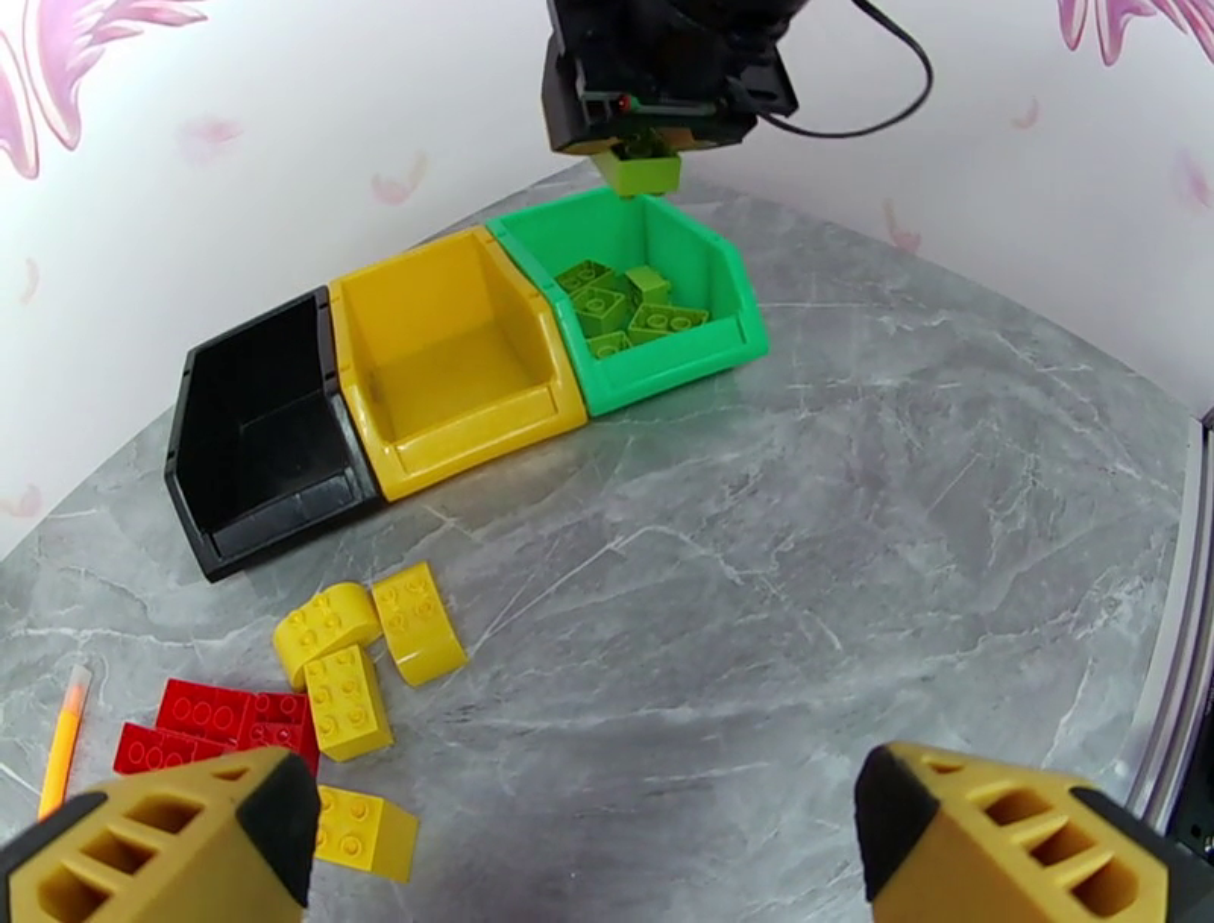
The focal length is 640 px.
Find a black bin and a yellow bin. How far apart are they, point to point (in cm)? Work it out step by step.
Black bin: pixel (267, 469), depth ≈ 40.3 cm
Yellow bin: pixel (452, 363), depth ≈ 44.8 cm
Gap in the image plane ≈ 14.7 cm
Depth gap = 44.8 − 40.3 = 4.5 cm
Straight-line distance = √(gap in the image plane² + depth gap²) = √(14.7² + 4.5²) = 15.4 cm
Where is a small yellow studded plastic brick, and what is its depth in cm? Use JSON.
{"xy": [364, 834], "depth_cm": 20.3}
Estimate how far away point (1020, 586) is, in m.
0.27
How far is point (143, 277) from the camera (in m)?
0.42
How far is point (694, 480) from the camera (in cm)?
34.8
